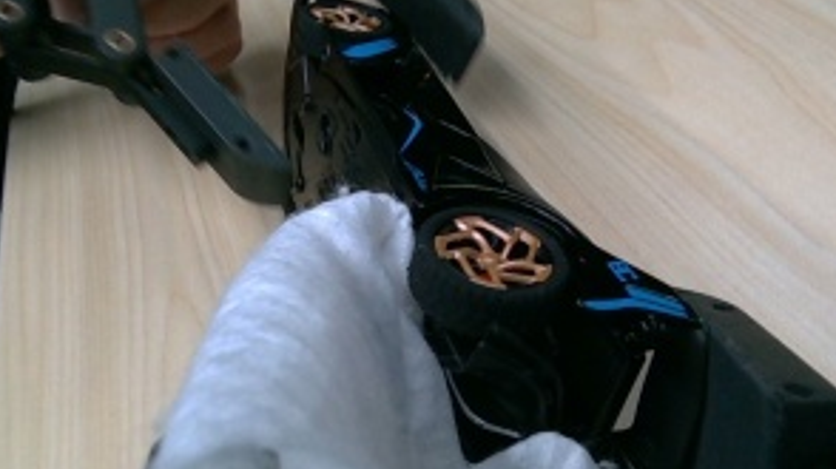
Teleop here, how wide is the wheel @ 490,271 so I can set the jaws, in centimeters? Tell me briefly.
In reality, the wheel @ 490,271 is 2.1 cm wide.
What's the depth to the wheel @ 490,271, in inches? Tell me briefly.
The camera sees the wheel @ 490,271 at a depth of 3.3 in.
